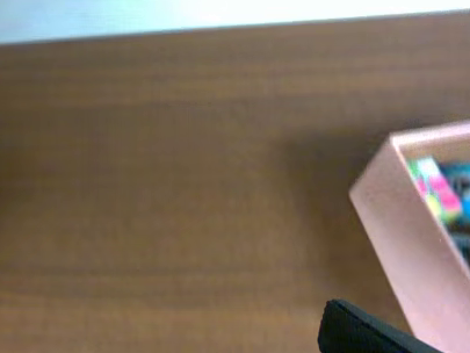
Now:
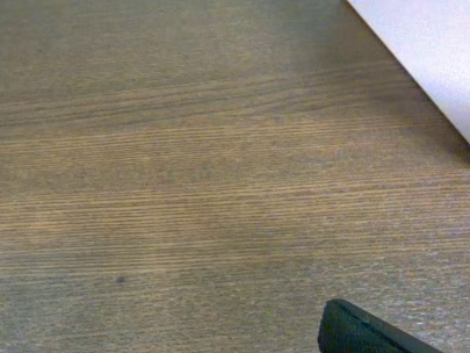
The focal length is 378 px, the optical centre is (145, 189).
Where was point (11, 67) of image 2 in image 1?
[106, 241]
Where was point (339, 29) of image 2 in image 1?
[344, 232]
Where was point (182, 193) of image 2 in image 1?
out of view
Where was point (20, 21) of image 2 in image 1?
[110, 195]
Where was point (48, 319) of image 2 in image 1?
out of view
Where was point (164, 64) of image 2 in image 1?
[214, 252]
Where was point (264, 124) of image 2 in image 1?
[280, 317]
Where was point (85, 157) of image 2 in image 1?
[159, 330]
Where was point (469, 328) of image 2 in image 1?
out of view
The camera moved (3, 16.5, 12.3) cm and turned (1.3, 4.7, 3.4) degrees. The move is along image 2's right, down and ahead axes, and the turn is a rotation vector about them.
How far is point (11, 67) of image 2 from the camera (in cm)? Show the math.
Match in image 1: (106, 241)
Lens distortion: small
Without the rotation = (106, 241) rotated by (-1.3, -4.7, -3.4) degrees = (78, 254)
Parallax in y = 254 - 67 = 187 px
Pixels from centre = 254 - 189 = 65 px
Depth = (focal length · move down - pixels from centre · move ahead) / parallax = (378 · 16.5 - 65 · 12.3) / 187 = (6237 - 799.5) / 187 = 5437.5 / 187 = 29.1 cm
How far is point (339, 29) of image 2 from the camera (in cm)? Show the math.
Match in image 1: (344, 232)
Lens distortion: small
Without the rotation = (344, 232) rotated by (-1.3, -4.7, -3.4) degrees = (309, 228)
Parallax in y = 228 - 29 = 199 px
Pixels from centre = 228 - 189 = 39 px
Depth = (focal length · move down - pixels from centre · move ahead) / parallax = (378 · 16.5 - 39 · 12.3) / 199 = (6237 - 479.7) / 199 = 5757.3 / 199 = 28.9 cm
